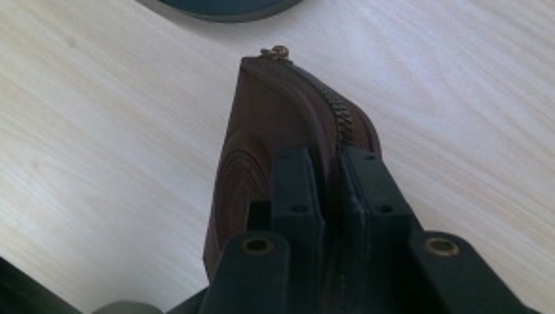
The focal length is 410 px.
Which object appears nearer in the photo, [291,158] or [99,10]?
[291,158]

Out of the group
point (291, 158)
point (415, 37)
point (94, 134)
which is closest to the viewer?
point (291, 158)

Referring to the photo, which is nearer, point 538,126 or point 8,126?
point 538,126

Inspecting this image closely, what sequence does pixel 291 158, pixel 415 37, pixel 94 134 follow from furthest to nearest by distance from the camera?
pixel 94 134
pixel 415 37
pixel 291 158

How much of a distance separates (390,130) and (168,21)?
0.479 ft

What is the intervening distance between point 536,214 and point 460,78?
9.3 cm

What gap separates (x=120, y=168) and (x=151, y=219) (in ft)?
0.124

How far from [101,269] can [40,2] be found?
0.171 m

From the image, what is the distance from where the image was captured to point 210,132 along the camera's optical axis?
0.829ft

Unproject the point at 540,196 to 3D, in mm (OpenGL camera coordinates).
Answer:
(155, -24, -239)

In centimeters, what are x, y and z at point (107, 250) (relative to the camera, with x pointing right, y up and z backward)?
(-11.1, -6.1, -27.3)

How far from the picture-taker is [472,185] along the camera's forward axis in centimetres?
24.2

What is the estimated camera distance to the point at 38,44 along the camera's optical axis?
256mm

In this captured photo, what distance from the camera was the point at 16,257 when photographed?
0.280 m

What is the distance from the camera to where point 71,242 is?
0.901 ft

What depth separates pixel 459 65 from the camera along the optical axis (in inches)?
9.12

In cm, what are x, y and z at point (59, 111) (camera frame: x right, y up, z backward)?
(-13.6, 2.9, -26.1)

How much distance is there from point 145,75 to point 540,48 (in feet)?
0.749

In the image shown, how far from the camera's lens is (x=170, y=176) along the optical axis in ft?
0.854

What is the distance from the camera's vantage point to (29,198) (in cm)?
27.3

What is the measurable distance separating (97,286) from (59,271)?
0.091 feet

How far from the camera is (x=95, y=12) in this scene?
248 millimetres

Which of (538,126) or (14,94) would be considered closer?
(538,126)
